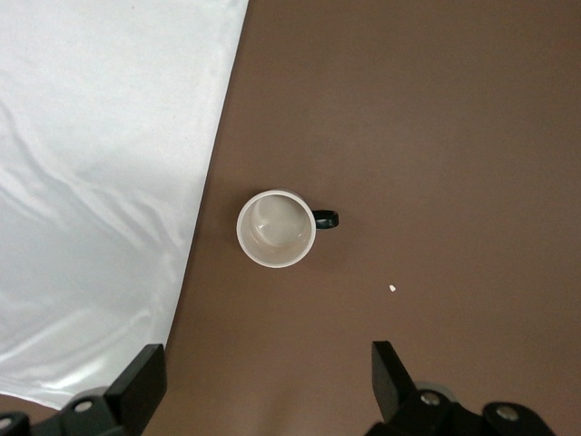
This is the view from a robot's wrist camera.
<question>What's the camera's distance to the point at (x=20, y=274) (cm)? Roughly is fine. Return JSON.</question>
<answer>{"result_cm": 53}</answer>
<question>What's the camera's distance to the point at (x=438, y=233) (cm)? Roughly is fine. Return JSON.</question>
<answer>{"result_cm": 50}</answer>
<question>What's the camera's distance to the point at (x=297, y=166) (cm)? Roughly is fine. Return JSON.</question>
<answer>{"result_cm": 49}</answer>
